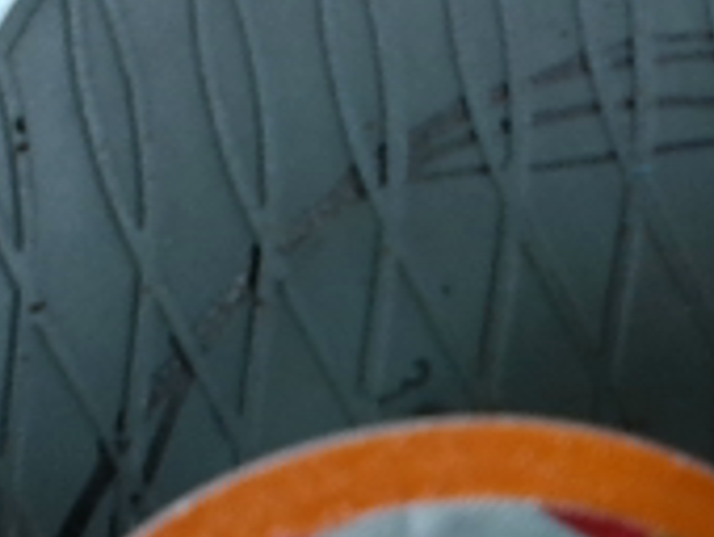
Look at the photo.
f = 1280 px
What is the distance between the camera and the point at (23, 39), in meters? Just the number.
0.103
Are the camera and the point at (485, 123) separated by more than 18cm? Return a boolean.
False
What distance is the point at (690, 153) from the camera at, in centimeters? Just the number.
10.1
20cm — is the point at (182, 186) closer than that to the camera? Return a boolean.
True
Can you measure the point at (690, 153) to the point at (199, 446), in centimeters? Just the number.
4.6
